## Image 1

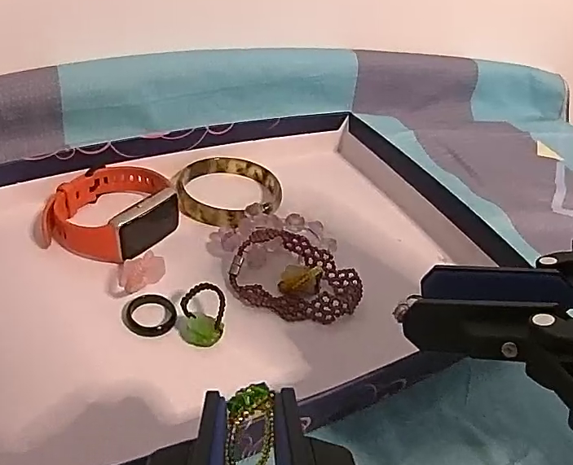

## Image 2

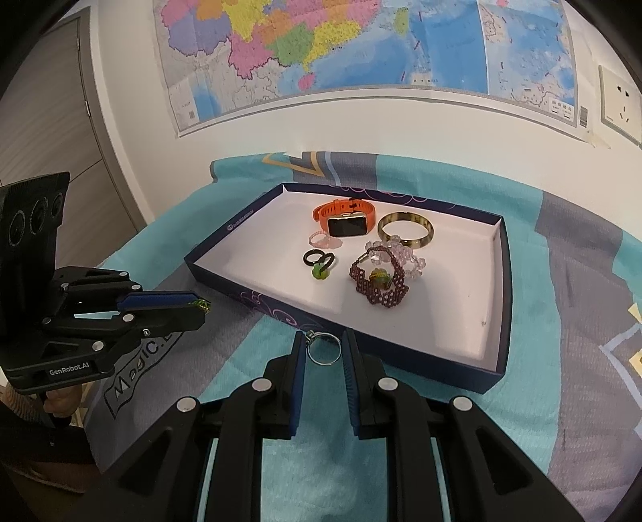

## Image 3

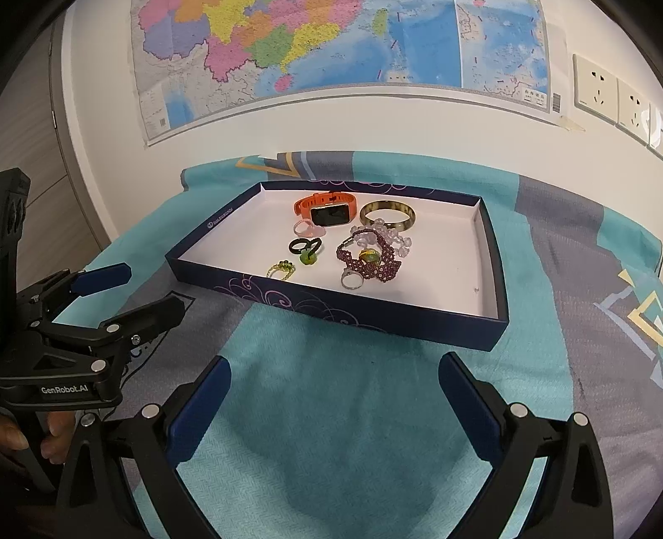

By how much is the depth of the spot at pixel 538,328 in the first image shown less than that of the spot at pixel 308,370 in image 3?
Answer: 22 millimeters
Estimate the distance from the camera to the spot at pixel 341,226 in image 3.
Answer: roughly 277 millimeters
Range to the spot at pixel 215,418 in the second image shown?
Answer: roughly 67 millimeters
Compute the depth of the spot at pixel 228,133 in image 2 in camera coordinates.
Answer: roughly 475 millimeters
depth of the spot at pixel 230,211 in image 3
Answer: roughly 306 millimeters
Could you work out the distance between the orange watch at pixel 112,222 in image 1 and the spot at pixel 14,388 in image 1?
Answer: roughly 88 millimeters
